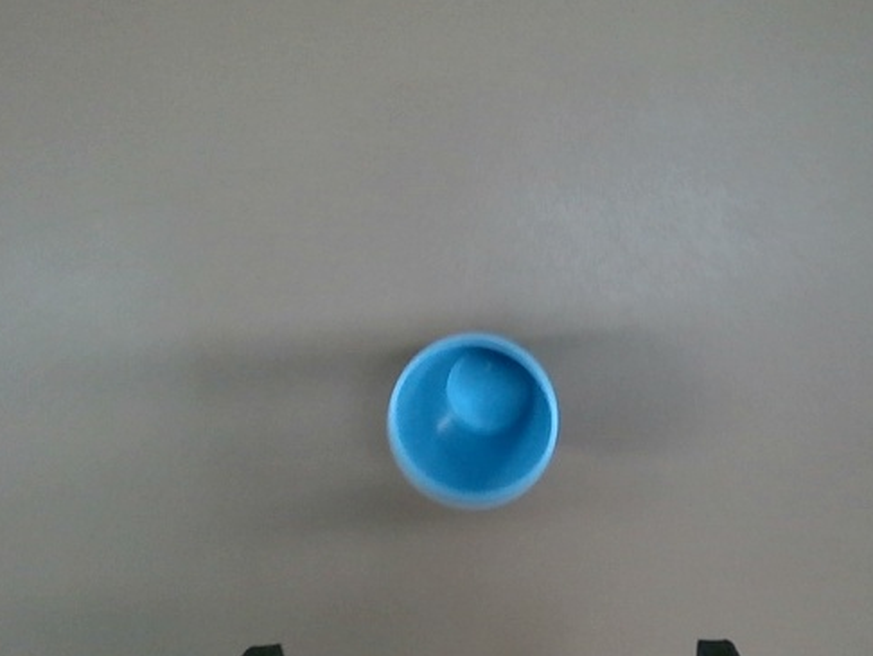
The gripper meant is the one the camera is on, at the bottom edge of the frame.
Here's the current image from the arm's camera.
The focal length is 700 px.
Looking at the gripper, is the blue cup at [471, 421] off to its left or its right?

left

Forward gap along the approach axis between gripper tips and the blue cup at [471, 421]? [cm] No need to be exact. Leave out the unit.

28

